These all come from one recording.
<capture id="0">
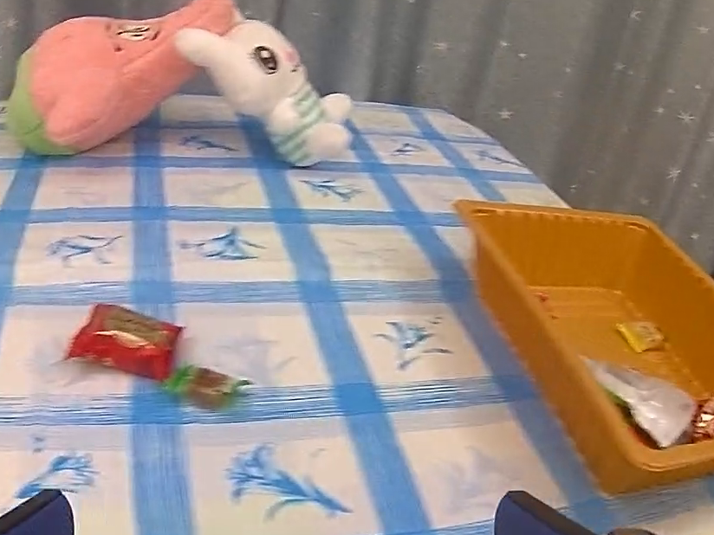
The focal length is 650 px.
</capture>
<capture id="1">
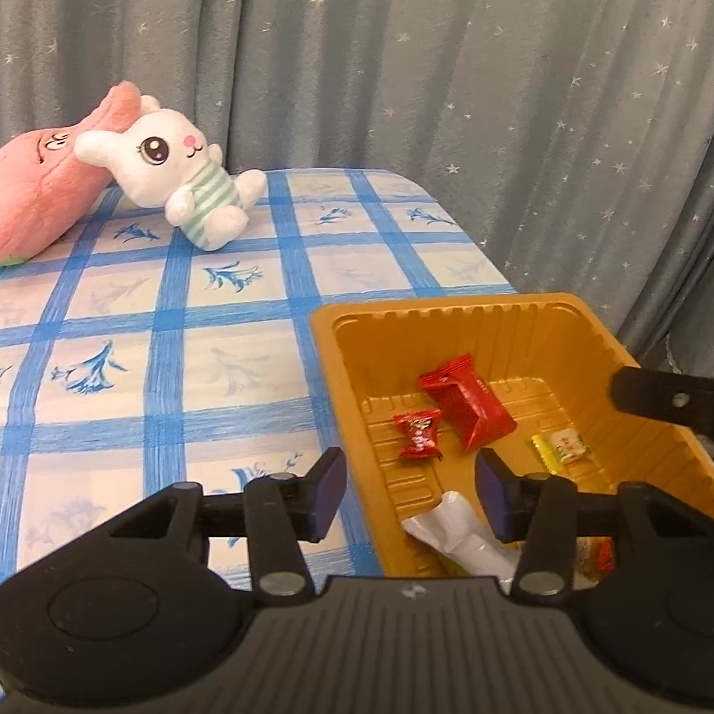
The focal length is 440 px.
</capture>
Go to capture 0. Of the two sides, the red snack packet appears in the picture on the left.
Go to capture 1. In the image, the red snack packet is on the right.
